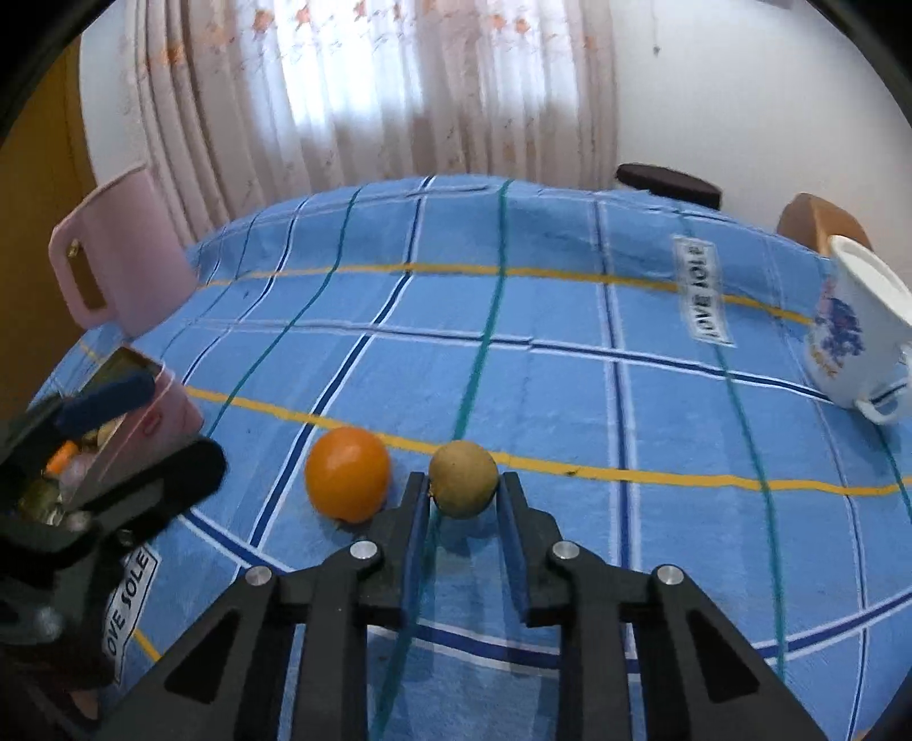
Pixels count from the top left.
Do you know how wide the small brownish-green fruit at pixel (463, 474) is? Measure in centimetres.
It's about 2.2 centimetres across.

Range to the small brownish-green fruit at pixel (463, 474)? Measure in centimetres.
Roughly 10.9 centimetres from the viewpoint.

